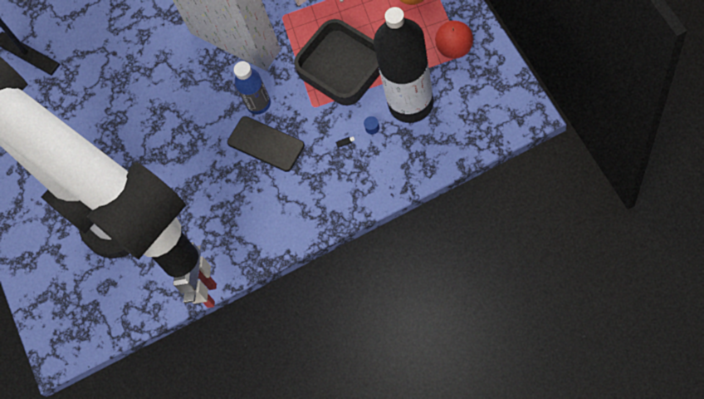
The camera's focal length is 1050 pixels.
distance camera the tray at 339,62
Answer:
2.05 m
I want to know how far the point at 335,82 is from the camera.
Answer:
2.03 m
The phone at 266,144 closer than 3 m to the lens? Return a boolean.
Answer:
True
Please report the distance between the lens and the bottle at 403,67.
Answer:
1.78 m
Compute the depth of the cylinder at 371,125 in camera coordinates.
Answer:
1.97 m
How much distance separates the camera from the point at 633,97?
Answer:
2.15 m
depth of the point at 190,217
Answer:
1.97 m
